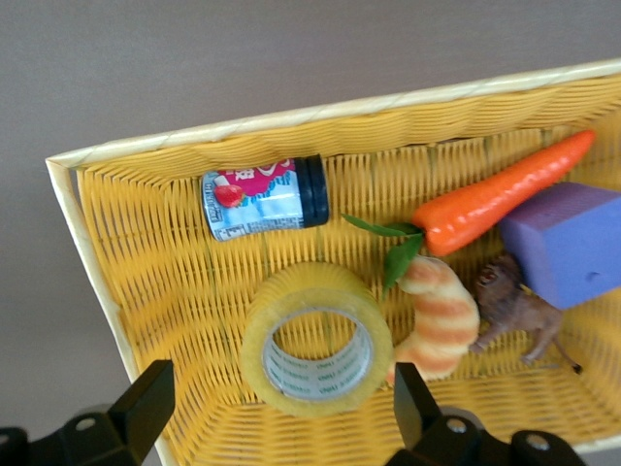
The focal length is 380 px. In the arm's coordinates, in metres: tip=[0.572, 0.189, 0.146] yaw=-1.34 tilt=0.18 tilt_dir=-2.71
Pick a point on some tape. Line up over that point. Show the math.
Tape: at (316, 283)
Going straight down, the gripper lands at: (290, 256)
Offset right in the image ≈ 0.019 m
Offset up in the image ≈ -0.007 m
Image right, in the arm's axes = (cos(yaw), sin(yaw)) = (cos(-1.34), sin(-1.34)) = (0.229, -0.973)
Image up, in the arm's axes = (-sin(yaw), cos(yaw)) = (0.973, 0.229)
Move = offset right * image right + offset up * image up = 0.019 * (0.229, -0.973) + (-0.007) * (0.973, 0.229) = (-0.002, -0.020) m
New position = tip + move = (0.572, 0.189) + (-0.002, -0.020) = (0.570, 0.169) m
Length of the move = sqrt((-0.002)^2 + (-0.020)^2) = 0.02010 m
Lined up before moving (within 0.02 m)? 0.02010 >= 0.02, so no
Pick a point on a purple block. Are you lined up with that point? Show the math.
Purple block: at (573, 244)
Going straight down, the gripper lands at: (290, 256)
Offset right in the image ≈ 0.187 m
Offset up in the image ≈ 0.026 m
Image right, in the arm's axes = (cos(yaw), sin(yaw)) = (cos(-1.34), sin(-1.34)) = (0.229, -0.973)
Image up, in the arm's axes = (-sin(yaw), cos(yaw)) = (0.973, 0.229)
Move = offset right * image right + offset up * image up = 0.187 * (0.229, -0.973) + 0.026 * (0.973, 0.229) = (0.068, -0.176) m
New position = tip + move = (0.572, 0.189) + (0.068, -0.176) = (0.640, 0.013) m
Length of the move = sqrt(0.068^2 + (-0.176)^2) = 0.189 m
Lined up (within 0.02 m)? 0.189 >= 0.02, so no
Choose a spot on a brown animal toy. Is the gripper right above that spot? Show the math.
Brown animal toy: at (515, 306)
Going straight down, the gripper lands at: (290, 256)
Offset right in the image ≈ 0.173 m
Offset up in the image ≈ -0.034 m
Image right, in the arm's axes = (cos(yaw), sin(yaw)) = (cos(-1.34), sin(-1.34)) = (0.229, -0.973)
Image up, in the arm's axes = (-sin(yaw), cos(yaw)) = (0.973, 0.229)
Move = offset right * image right + offset up * image up = 0.173 * (0.229, -0.973) + (-0.034) * (0.973, 0.229) = (0.007, -0.176) m
New position = tip + move = (0.572, 0.189) + (0.007, -0.176) = (0.579, 0.013) m
Length of the move = sqrt(0.007^2 + (-0.176)^2) = 0.176 m
Lined up (within 0.02 m)? 0.176 >= 0.02, so no
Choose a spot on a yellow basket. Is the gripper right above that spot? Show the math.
Yellow basket: at (292, 117)
Going straight down, the gripper lands at: (290, 256)
Offset right in the image ≈ 0.006 m
Offset up in the image ≈ 0.107 m
Image right, in the arm's axes = (cos(yaw), sin(yaw)) = (cos(-1.34), sin(-1.34)) = (0.229, -0.973)
Image up, in the arm's axes = (-sin(yaw), cos(yaw)) = (0.973, 0.229)
Move = offset right * image right + offset up * image up = 0.006 * (0.229, -0.973) + 0.107 * (0.973, 0.229) = (0.105, 0.019) m
New position = tip + move = (0.572, 0.189) + (0.105, 0.019) = (0.677, 0.208) m
Length of the move = sqrt(0.105^2 + 0.019^2) = 0.107 m
Lined up (within 0.02 m)? 0.107 >= 0.02, so no
